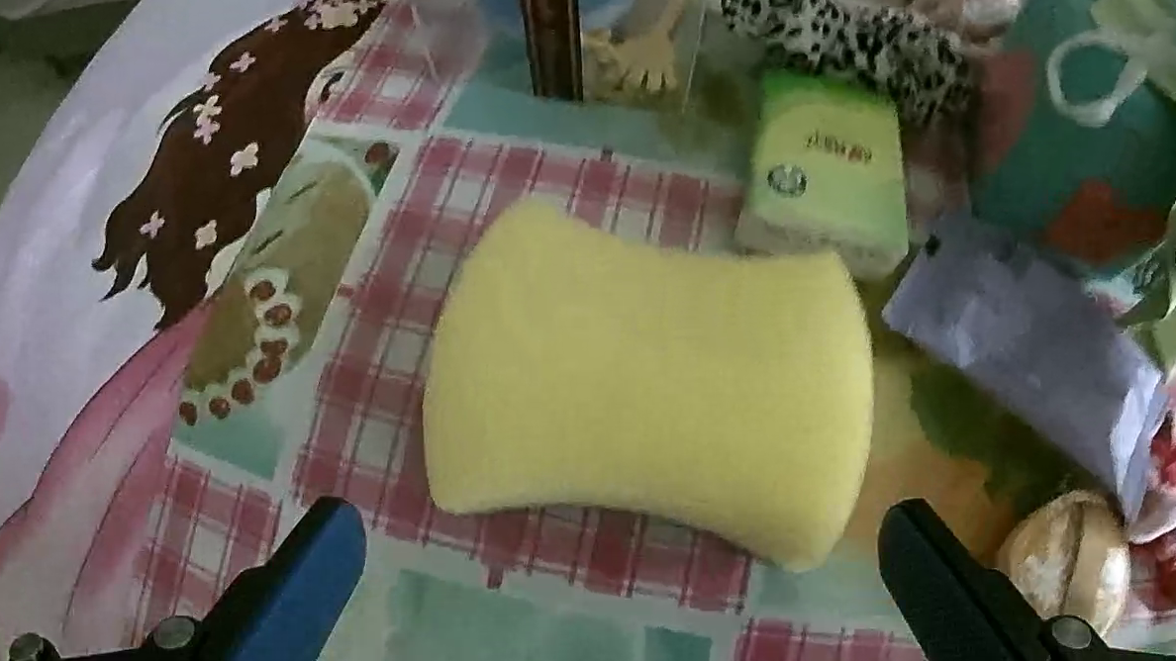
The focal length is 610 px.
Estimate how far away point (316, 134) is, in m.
0.188
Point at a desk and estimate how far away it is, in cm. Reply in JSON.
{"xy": [521, 650], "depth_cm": 13.0}
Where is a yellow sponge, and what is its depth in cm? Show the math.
Pixel: (649, 412)
Endpoints: (631, 512), (675, 248)
Span in the image = sqrt((675 - 631)^2 + (512 - 248)^2) = 268 px
Real span ≈ 5.9 cm
Distance = focal length * real span / span in the image = 610 * 5.9 / 268 = 13.4 cm
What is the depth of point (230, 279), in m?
0.165
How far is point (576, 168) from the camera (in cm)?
18.5
